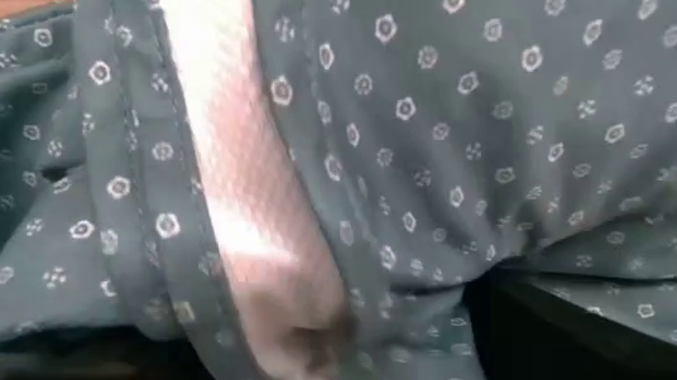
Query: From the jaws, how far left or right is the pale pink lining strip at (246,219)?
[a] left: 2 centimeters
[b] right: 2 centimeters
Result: [a] left: 2 centimeters
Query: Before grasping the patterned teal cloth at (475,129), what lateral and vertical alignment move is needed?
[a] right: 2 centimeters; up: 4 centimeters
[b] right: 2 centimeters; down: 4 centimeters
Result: [a] right: 2 centimeters; up: 4 centimeters
